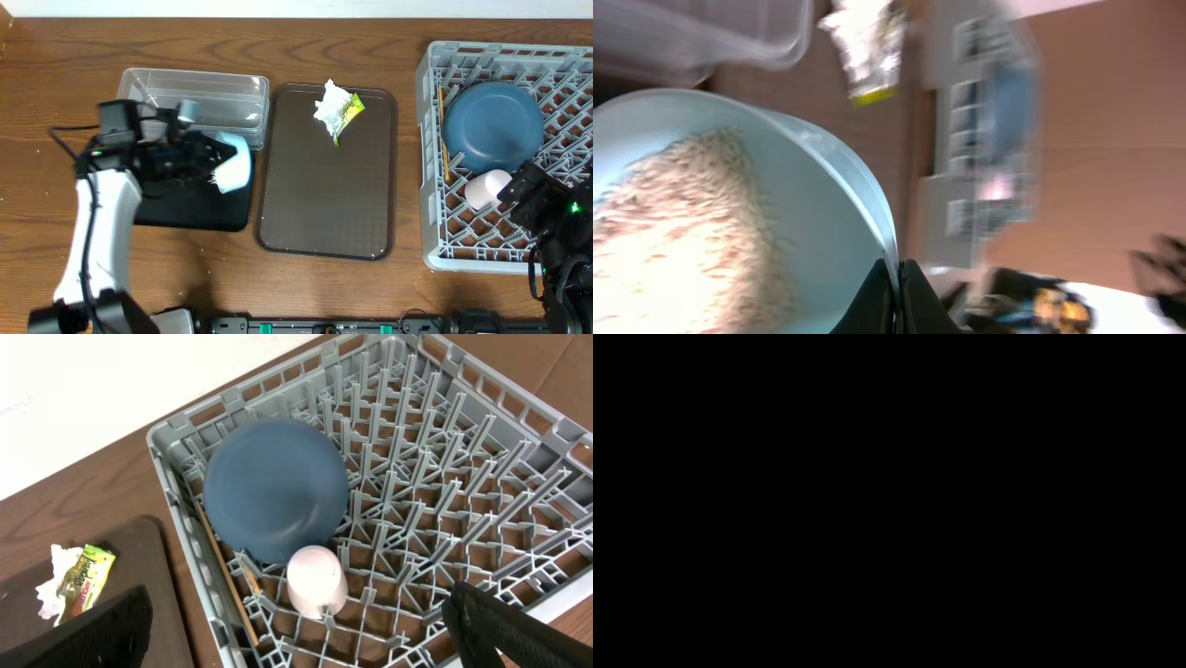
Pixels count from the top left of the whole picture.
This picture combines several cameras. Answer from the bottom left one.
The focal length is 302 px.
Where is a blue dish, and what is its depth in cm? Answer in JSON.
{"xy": [275, 487], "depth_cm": 36.1}
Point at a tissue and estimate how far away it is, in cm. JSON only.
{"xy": [55, 584], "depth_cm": 44.3}
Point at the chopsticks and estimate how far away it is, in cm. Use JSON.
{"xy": [228, 578], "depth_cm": 41.5}
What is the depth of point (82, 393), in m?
0.516
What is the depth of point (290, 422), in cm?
37.7
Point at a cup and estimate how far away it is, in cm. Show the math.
Location: (317, 578)
Edges: (287, 591), (344, 573)
Apparent size = sqrt((344 - 287)**2 + (591 - 573)**2) = 60 px
Real size ~ 6.2 cm
Depth = focal length * real size / apparent size = 302 * 6.2 / 60 = 31.2 cm
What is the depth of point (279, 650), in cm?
36.4
